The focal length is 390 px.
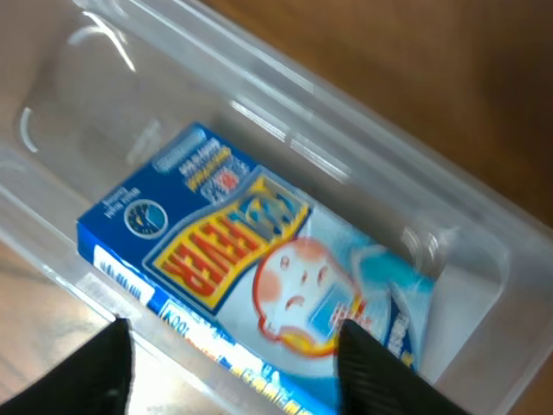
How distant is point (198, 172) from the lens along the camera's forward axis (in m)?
0.214

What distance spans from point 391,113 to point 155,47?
0.161 meters

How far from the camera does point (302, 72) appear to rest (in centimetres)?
25.5

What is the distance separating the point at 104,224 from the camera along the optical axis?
17.6 centimetres

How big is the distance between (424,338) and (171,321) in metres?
0.136

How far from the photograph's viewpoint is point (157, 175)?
0.204m

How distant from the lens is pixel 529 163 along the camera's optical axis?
0.846 ft

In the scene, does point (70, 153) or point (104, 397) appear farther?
point (70, 153)

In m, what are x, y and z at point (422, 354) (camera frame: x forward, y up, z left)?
(0.211, -0.077, -0.076)

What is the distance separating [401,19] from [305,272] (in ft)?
0.575

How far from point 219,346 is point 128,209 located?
80mm

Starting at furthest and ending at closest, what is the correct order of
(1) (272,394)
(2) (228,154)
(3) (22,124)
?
(3) (22,124) → (2) (228,154) → (1) (272,394)

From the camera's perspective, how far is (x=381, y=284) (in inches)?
8.62

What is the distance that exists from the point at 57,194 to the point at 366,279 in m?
0.207

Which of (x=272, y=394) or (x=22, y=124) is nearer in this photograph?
(x=272, y=394)

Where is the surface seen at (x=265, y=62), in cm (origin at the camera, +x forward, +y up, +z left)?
(25.4, 9.5, 0.8)

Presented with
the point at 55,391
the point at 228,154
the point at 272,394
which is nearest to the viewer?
the point at 55,391

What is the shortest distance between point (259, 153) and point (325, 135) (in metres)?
0.044

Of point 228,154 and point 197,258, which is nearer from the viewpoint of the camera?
point 197,258

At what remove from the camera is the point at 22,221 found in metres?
0.250

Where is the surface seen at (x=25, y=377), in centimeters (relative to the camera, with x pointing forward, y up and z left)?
(25.1, -11.9, 17.6)

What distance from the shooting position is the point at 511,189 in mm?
258

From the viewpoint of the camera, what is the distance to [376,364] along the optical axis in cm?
7.6
